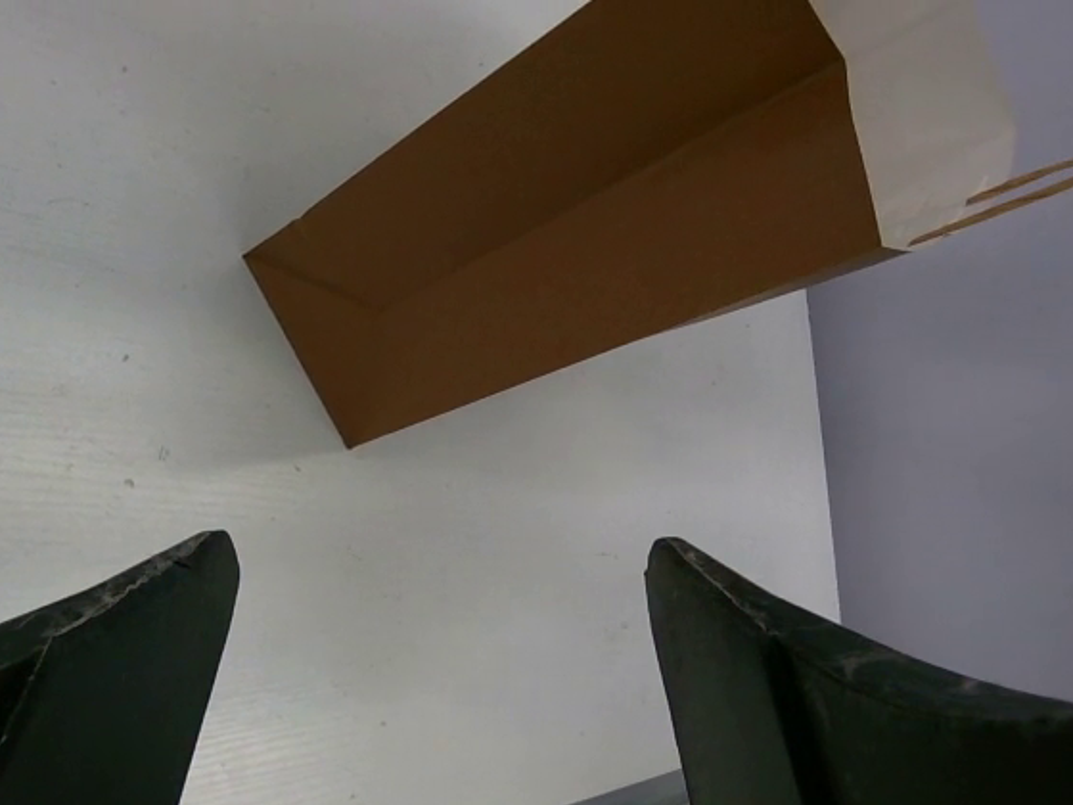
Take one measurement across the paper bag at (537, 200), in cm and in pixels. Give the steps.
Physical span: about 33.2 cm
Edge pixels: (265, 296), (981, 44)
Span in pixels = sqrt((981 - 265)^2 + (296 - 44)^2) = 759 px
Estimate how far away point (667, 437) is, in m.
0.58
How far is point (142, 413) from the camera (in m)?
0.33
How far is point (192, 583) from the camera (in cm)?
12.8
